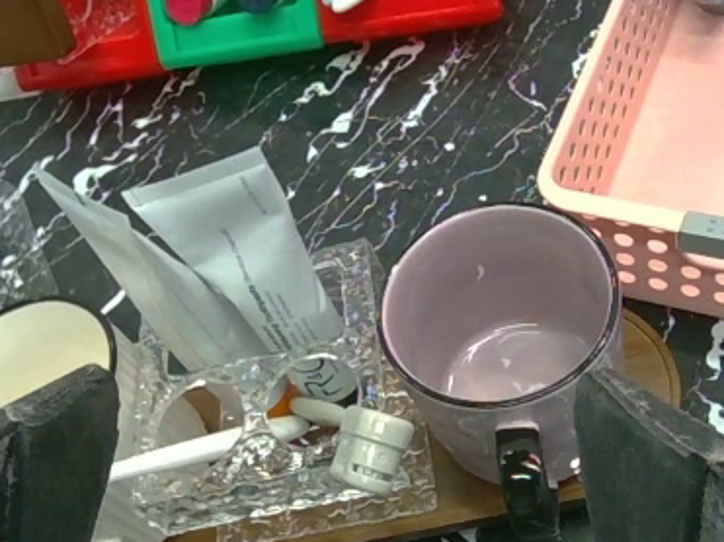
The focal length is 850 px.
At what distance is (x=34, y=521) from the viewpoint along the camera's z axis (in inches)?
4.46

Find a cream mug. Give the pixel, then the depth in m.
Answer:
[16,367], 0.354 m

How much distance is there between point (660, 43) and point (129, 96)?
381 millimetres

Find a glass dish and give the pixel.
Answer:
(281, 464)

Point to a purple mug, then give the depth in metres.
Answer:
(498, 320), 0.375 metres

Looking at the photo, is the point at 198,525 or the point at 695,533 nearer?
the point at 695,533

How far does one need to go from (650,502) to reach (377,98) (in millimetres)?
476

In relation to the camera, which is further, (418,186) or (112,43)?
(112,43)

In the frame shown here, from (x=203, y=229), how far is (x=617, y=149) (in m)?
0.26

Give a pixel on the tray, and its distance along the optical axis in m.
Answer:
[395, 519], 0.360 m

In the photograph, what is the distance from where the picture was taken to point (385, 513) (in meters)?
0.35

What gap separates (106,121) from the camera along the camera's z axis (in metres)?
0.63

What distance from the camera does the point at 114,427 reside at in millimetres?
149

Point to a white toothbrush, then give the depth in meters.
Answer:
(200, 447), 0.303 meters

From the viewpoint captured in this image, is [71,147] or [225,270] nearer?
[225,270]

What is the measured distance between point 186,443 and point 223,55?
36.0cm

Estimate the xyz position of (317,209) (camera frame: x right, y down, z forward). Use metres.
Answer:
(-0.027, -0.037, 0.518)

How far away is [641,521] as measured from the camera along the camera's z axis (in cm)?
11.1

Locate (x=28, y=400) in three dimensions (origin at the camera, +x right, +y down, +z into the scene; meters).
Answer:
(-0.048, 0.019, 0.122)

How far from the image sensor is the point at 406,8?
0.55 meters

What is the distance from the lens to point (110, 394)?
147 millimetres

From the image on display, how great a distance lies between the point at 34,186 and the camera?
2.021 ft
